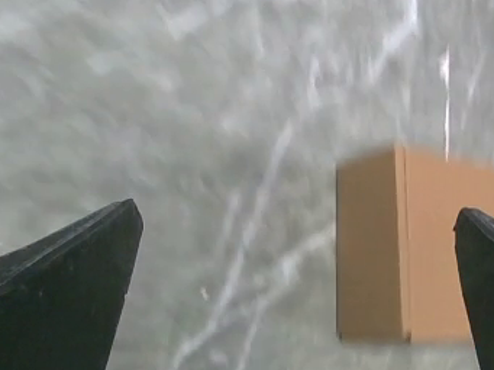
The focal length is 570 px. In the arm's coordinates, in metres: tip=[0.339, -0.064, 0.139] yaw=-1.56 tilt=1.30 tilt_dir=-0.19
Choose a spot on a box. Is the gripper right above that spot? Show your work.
Box: pixel (403, 196)
Where the gripper would land: (138, 269)
Offset right in the picture ≈ 0.107 m
Offset up in the picture ≈ 0.040 m
Picture right, in the arm's axes = (cos(yaw), sin(yaw)) = (cos(-1.56), sin(-1.56)) = (0.011, -1.000)
Picture up, in the arm's axes = (-sin(yaw), cos(yaw)) = (1.000, 0.011)
Move = offset right · picture right + offset up · picture up = 0.107 · (0.011, -1.000) + 0.040 · (1.000, 0.011) = (0.041, -0.107) m
Goal = tip + move = (0.339, -0.064) + (0.041, -0.107) = (0.380, -0.171) m
Distance to move = √(0.041² + (-0.107)²) = 0.115 m
Lined up (within 0.02 m)? 0.115 ≥ 0.02, so no
